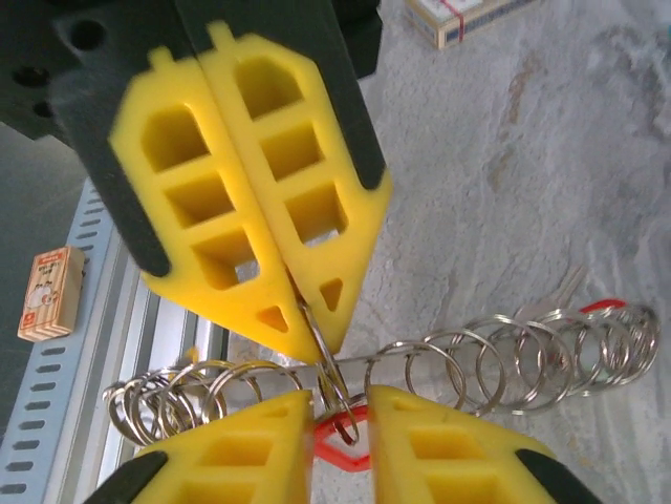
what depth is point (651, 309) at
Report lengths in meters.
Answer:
0.193 m from the camera.
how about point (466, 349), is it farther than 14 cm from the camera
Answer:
yes
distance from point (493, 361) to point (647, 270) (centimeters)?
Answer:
Best guess: 9.2 cm.
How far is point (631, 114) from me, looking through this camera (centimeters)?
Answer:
Estimated at 24.8 cm.
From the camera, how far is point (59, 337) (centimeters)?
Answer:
26.6 cm or so.
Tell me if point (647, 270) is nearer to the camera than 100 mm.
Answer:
no
